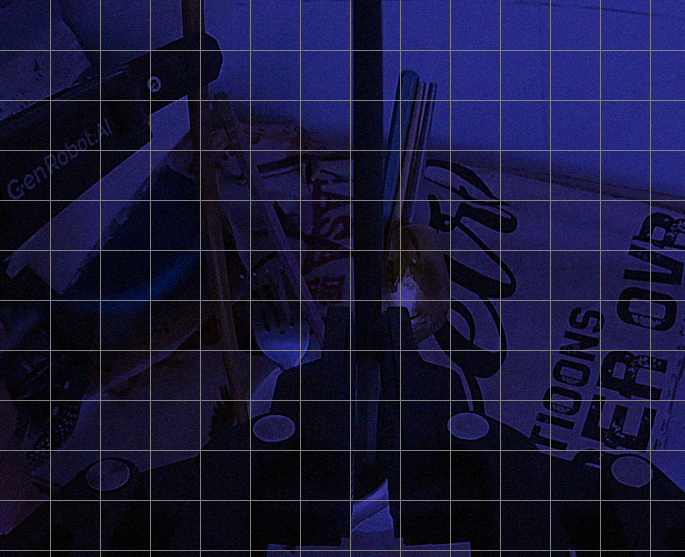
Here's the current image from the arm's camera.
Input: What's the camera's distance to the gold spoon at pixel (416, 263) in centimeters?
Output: 20.9
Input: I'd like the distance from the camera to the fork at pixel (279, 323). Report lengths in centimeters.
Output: 24.2
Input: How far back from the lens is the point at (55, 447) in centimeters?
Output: 34.0
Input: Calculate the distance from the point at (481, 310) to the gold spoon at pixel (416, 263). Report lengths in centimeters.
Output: 14.8
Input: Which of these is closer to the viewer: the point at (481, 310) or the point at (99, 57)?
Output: point at (481, 310)
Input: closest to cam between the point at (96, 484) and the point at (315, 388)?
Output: point at (96, 484)
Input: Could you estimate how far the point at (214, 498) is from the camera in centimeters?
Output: 7.1
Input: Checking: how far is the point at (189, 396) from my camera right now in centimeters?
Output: 37.1
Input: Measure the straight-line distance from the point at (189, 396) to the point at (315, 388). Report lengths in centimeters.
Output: 30.1
